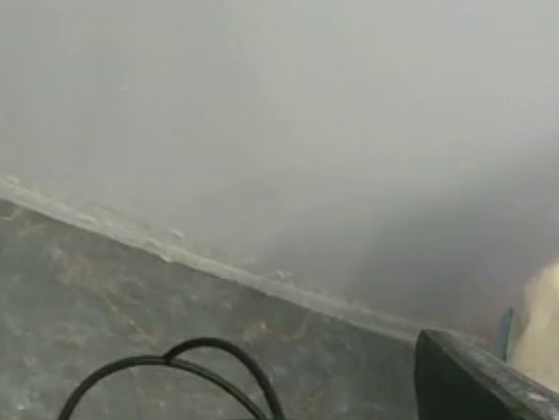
Is the spot at (76,378) nearer the camera than the spot at (401,195) is? Reply YES or NO.
YES
How far away does the spot at (427,165) sit from the point where this was shot?
73.0cm
How far away does the spot at (148,269) sit from the point where this was shot?
72.3cm
Is the spot at (439,315) more in the foreground than the spot at (70,117)? Reply YES or NO.
NO
Tell me if the spot at (258,389) is beyond 170cm from the camera. Reply YES or NO.
NO
So how far is the spot at (401,195) from the spot at (76,378)?
33.0cm
